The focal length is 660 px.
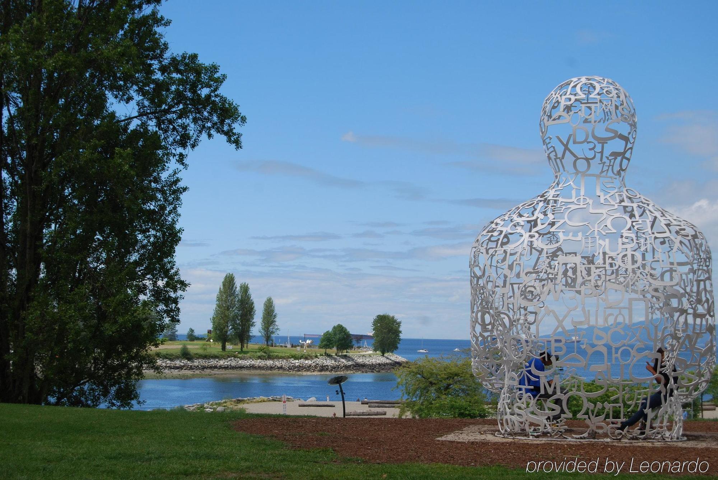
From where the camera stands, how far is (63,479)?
23.6 ft

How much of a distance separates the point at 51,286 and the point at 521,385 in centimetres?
1243

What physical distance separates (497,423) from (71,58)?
496 inches

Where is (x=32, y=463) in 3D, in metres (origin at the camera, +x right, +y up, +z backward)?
(-3.90, -2.67, -7.91)

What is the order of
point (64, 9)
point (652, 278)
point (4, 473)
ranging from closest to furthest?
1. point (4, 473)
2. point (652, 278)
3. point (64, 9)

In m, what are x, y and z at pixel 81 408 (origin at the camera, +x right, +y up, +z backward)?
(-6.12, -3.71, -14.60)

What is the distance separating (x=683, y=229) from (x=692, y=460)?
3.57 meters

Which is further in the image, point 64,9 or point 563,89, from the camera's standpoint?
point 64,9

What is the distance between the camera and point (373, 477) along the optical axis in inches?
298

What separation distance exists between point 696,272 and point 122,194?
12.6 meters

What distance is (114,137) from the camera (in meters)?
17.2

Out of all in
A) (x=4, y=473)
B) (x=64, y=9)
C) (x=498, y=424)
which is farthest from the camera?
(x=64, y=9)

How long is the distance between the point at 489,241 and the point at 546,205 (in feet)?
3.58

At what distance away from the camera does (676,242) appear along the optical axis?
1010 cm

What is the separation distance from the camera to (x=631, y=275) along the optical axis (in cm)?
997

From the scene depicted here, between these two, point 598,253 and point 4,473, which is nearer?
point 4,473

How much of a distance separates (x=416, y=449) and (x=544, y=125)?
224 inches

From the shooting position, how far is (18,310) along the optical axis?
16.9m

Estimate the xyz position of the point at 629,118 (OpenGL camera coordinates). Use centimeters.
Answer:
(443, 199, -1082)

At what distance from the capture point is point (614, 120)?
10.7 meters

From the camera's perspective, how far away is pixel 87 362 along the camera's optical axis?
56.6 ft

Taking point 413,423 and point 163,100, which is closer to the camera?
point 413,423

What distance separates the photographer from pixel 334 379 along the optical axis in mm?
16656
